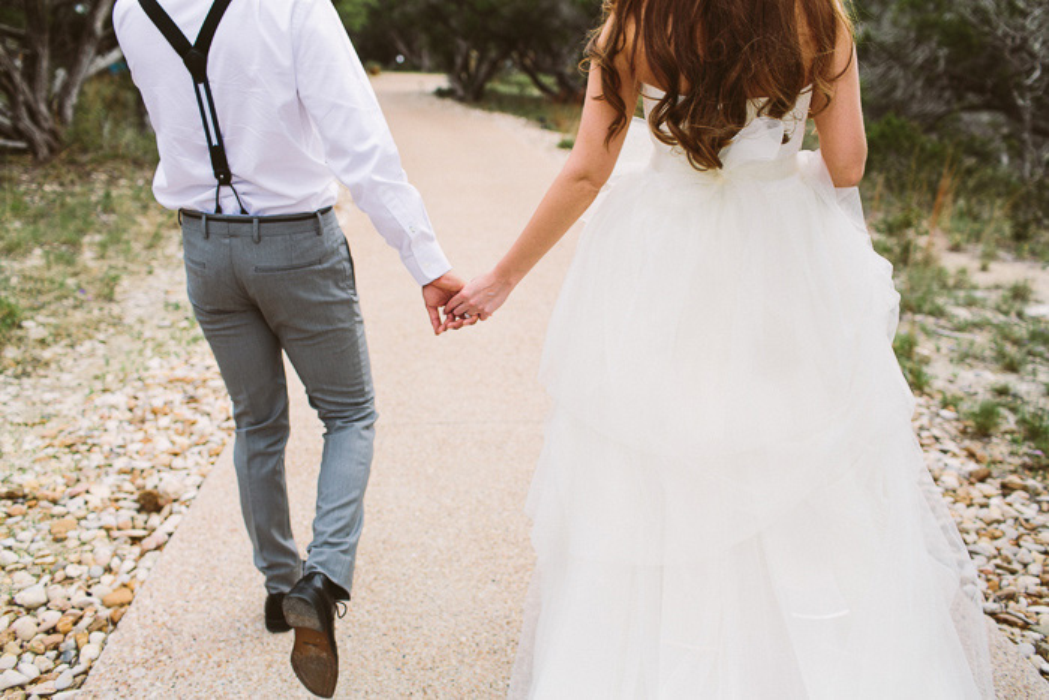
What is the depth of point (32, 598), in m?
2.750
